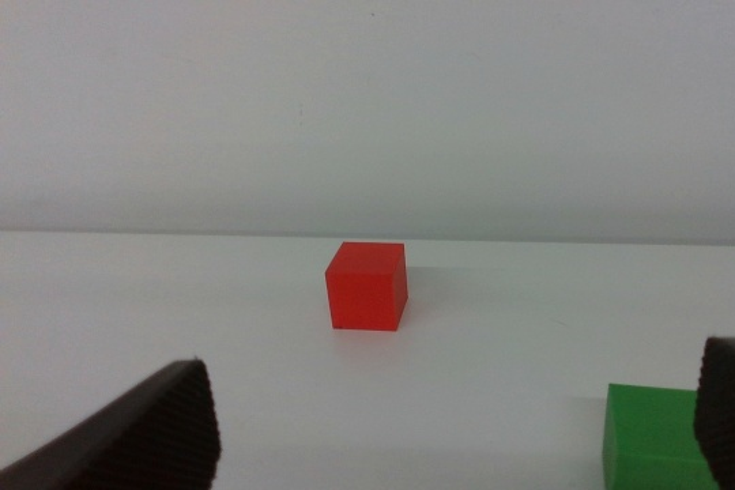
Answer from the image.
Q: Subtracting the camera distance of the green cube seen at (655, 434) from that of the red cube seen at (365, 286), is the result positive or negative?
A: Positive.
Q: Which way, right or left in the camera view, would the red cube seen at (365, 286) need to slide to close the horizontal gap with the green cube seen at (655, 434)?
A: Right.
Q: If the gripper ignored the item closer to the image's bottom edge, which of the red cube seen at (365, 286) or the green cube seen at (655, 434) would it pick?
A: The red cube.
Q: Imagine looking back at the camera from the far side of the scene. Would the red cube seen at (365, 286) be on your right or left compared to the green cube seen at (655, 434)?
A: Right.
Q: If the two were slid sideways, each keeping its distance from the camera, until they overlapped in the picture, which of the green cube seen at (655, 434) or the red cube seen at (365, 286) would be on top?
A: The green cube.
